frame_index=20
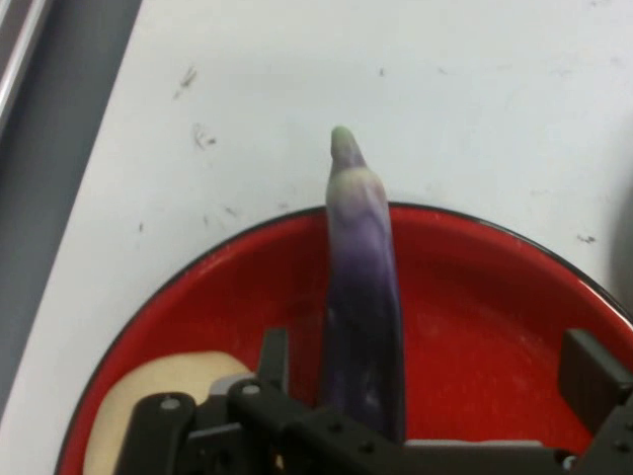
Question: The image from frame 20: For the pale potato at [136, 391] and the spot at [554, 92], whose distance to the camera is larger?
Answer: The spot at [554, 92]

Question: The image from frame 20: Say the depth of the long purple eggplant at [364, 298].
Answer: 214 mm

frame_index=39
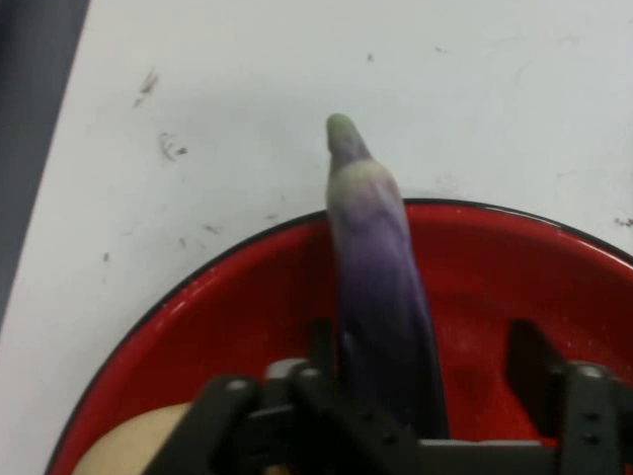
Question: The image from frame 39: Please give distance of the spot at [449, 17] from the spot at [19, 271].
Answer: 219 mm

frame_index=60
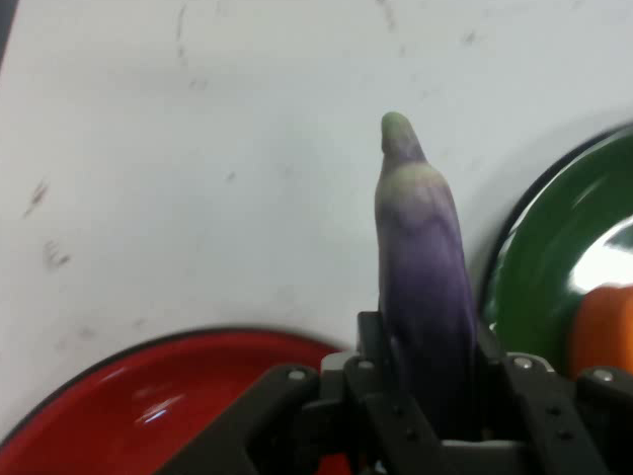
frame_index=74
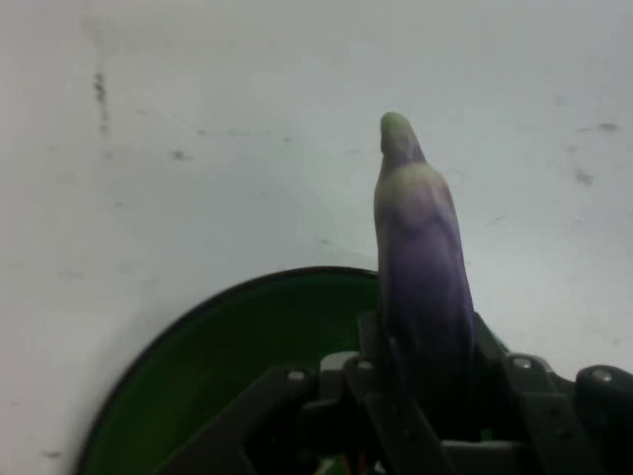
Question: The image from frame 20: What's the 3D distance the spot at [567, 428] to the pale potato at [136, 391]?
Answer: 167 mm

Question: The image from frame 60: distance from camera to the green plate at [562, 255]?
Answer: 289 mm

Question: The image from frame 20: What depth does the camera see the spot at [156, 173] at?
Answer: 311 mm

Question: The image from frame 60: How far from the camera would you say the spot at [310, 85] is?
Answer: 338 mm

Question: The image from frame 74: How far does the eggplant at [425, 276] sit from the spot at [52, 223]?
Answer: 238 mm

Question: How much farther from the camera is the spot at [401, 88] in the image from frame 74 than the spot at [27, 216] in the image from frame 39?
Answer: 95 mm

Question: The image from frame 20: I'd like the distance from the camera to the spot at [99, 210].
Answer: 308 mm

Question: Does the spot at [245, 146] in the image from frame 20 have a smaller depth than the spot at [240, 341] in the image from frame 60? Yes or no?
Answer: No

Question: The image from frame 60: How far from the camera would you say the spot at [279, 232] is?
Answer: 313 mm

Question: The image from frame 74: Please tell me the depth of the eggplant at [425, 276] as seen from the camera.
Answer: 150 mm

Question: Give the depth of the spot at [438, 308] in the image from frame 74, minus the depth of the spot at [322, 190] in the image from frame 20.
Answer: -146 mm

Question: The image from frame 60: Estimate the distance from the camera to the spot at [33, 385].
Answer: 297 mm

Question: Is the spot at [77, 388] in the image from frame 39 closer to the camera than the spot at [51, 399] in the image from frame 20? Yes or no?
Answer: Yes

